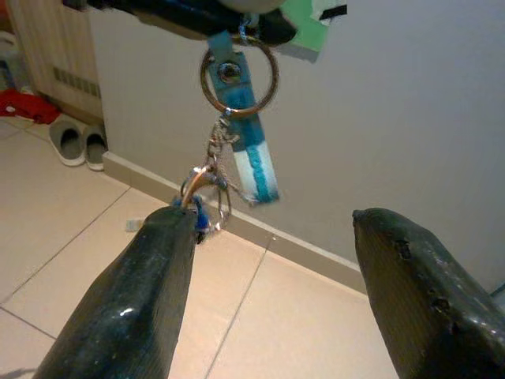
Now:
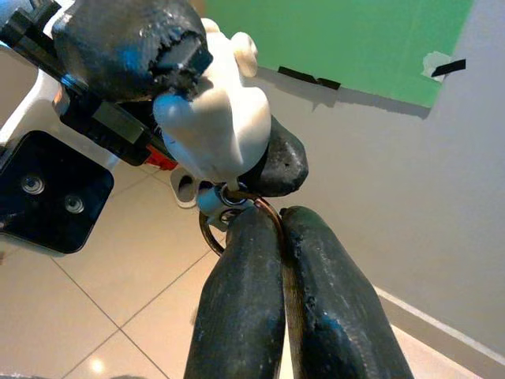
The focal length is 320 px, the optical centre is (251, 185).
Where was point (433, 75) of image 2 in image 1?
[320, 18]
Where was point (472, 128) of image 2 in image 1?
[352, 72]
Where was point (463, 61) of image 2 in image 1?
[345, 6]
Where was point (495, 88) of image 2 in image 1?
[370, 34]
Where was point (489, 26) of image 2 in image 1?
out of view
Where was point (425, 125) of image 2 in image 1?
[314, 69]
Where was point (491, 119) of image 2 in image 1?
[366, 64]
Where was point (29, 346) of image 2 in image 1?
out of view
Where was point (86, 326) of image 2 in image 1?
out of view
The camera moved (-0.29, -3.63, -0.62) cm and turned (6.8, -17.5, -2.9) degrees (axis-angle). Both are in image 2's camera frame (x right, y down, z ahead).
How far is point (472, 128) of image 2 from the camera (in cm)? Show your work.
Match in image 1: (352, 72)
Lens distortion: small
Corrected for the turn = (352, 72) rotated by (-6.8, 17.5, 2.9) degrees = (475, 107)
Shift in y = 107 - 128 = -21 px
Pixels from centre = 107 - 185 = -78 px
Depth = (focal length * move down - pixels from centre * move ahead) / shift = (320 * (-3.63) - (-78) * (-0.62)) / (-21) = (-1161.6 - 48.36) / (-21) = -1209.96 / (-21) = 57.6 cm
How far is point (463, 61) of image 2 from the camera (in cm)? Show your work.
Match in image 1: (345, 6)
Lens distortion: small
Corrected for the turn = (345, 6) rotated by (-6.8, 17.5, 2.9) degrees = (465, 38)
Shift in y = 38 - 61 = -23 px
Pixels from centre = 38 - 185 = -147 px
Depth = (focal length * move down - pixels from centre * move ahead) / shift = (320 * (-3.63) - (-147) * (-0.62)) / (-23) = (-1161.6 - 91.14) / (-23) = -1252.74 / (-23) = 54.5 cm
